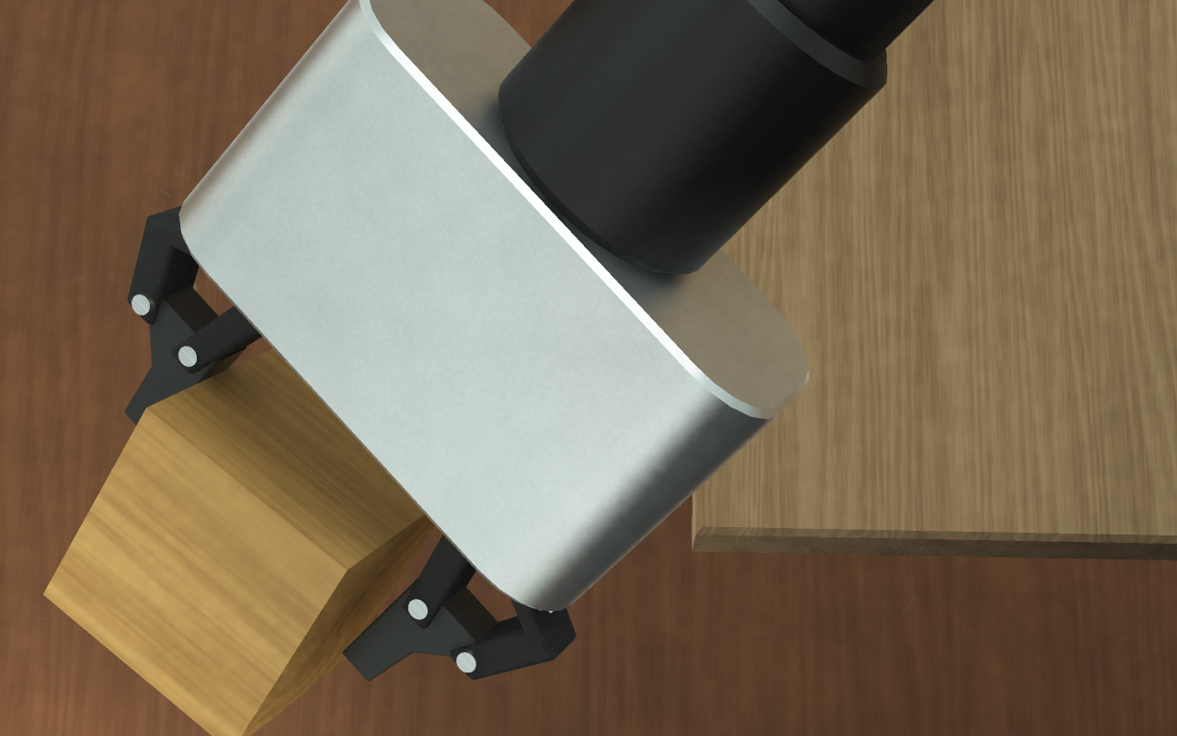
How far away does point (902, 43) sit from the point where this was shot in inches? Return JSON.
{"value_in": 24}

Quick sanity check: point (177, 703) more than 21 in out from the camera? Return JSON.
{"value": false}

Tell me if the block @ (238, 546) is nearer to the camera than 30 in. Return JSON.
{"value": true}

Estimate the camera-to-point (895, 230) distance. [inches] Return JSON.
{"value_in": 23}

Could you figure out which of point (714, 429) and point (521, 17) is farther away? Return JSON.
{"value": "point (521, 17)"}

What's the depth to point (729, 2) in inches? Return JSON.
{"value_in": 13}

